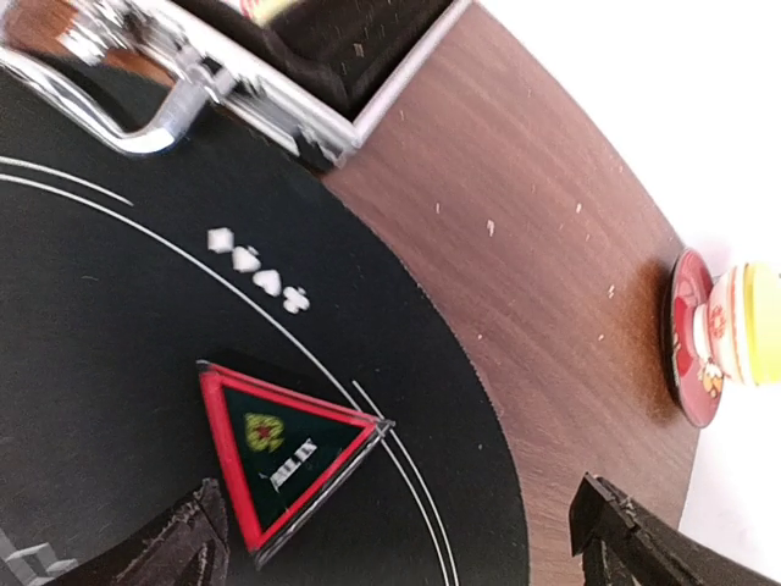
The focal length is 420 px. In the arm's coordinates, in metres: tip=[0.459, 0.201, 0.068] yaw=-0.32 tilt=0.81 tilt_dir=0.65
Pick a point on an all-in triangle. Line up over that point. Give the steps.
All-in triangle: at (287, 452)
Where the gripper would land: (332, 476)
Error right in the picture: about -0.017 m
Error up in the picture: about 0.009 m
Picture right, in the arm's axes = (cos(yaw), sin(yaw)) = (cos(-0.32), sin(-0.32)) = (0.949, -0.315)
Picture up, in the arm's axes = (-sin(yaw), cos(yaw)) = (0.315, 0.949)
Move = error right * picture right + error up * picture up = -0.017 * (0.949, -0.315) + 0.009 * (0.315, 0.949) = (-0.013, 0.014) m
New position = tip + move = (0.459, 0.201) + (-0.013, 0.014) = (0.446, 0.215) m
Distance to move = sqrt((-0.013)^2 + 0.014^2) = 0.019 m
Lined up before the move (within 0.02 m)? 0.019 < 0.02, so yes
